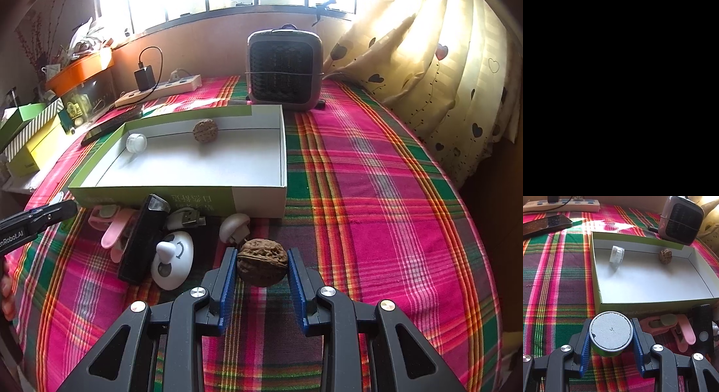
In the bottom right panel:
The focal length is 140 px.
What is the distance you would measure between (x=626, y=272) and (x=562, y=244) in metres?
0.129

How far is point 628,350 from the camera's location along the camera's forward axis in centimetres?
13.9

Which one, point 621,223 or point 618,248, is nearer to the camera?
point 618,248

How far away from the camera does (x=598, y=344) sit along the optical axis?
91 mm

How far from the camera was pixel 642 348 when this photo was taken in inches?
3.14

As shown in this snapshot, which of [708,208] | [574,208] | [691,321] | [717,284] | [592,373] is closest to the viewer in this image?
[592,373]

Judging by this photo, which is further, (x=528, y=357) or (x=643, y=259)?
(x=643, y=259)

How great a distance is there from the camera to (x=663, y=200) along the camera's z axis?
1.611ft

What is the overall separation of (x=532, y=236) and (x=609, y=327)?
0.828ft

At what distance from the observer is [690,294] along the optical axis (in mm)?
221

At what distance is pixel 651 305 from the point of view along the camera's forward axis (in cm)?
14.0

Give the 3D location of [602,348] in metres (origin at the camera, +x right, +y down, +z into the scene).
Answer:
(-0.013, 0.039, 0.090)

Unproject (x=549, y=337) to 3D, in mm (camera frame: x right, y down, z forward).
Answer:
(-75, 47, 125)

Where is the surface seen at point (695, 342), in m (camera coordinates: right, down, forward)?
(0.096, 0.062, 0.148)

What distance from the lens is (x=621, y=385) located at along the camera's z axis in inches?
4.46

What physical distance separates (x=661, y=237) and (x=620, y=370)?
1.100 ft

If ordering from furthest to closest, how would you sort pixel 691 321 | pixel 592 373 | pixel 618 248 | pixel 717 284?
1. pixel 717 284
2. pixel 618 248
3. pixel 691 321
4. pixel 592 373

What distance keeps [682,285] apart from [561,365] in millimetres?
229

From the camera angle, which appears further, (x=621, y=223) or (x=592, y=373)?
(x=621, y=223)

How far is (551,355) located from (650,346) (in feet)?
0.205

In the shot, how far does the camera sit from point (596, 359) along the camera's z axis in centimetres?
12.5

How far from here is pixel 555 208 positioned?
0.311 m

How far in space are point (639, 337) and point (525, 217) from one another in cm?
42.3
